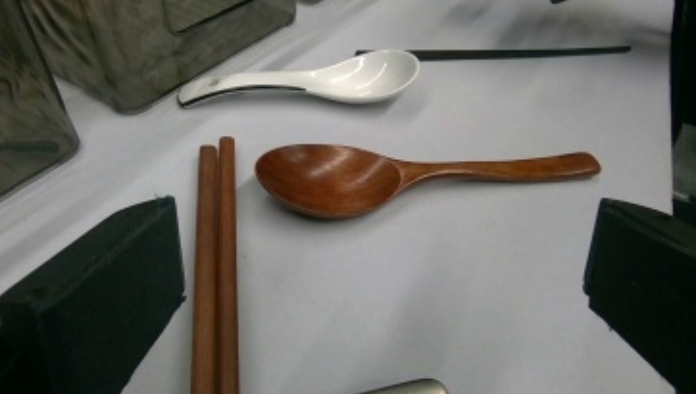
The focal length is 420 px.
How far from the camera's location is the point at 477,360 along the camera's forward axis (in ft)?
0.512

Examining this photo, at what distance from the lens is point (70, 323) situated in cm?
5.7

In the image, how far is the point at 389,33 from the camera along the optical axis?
30.8cm

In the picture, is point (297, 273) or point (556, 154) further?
point (556, 154)

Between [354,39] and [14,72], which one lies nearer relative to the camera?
[14,72]

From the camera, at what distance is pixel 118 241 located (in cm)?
6.7

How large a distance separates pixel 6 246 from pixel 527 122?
0.271 metres

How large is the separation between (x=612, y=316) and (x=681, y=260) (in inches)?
0.71

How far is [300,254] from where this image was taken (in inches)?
6.89

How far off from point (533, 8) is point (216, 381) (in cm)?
39.6

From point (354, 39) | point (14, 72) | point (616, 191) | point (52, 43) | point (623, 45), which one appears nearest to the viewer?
point (14, 72)

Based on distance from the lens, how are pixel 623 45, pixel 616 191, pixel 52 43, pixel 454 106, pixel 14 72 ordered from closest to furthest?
pixel 14 72, pixel 52 43, pixel 616 191, pixel 454 106, pixel 623 45

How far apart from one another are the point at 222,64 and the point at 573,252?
22.0cm

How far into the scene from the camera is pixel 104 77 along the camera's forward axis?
199 mm

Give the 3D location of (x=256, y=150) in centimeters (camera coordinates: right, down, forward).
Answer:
(-4.6, -2.3, 21.0)

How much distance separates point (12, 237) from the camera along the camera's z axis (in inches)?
6.37

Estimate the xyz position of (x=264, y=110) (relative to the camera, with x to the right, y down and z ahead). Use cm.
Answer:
(-4.7, -4.8, 23.1)

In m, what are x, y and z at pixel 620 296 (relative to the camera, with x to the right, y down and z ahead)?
(0.048, 0.018, 0.074)

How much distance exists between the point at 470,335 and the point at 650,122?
222 mm

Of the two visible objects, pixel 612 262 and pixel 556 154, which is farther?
pixel 556 154

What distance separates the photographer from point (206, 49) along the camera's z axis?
23.5cm

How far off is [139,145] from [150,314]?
150 millimetres

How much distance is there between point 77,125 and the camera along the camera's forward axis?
204mm
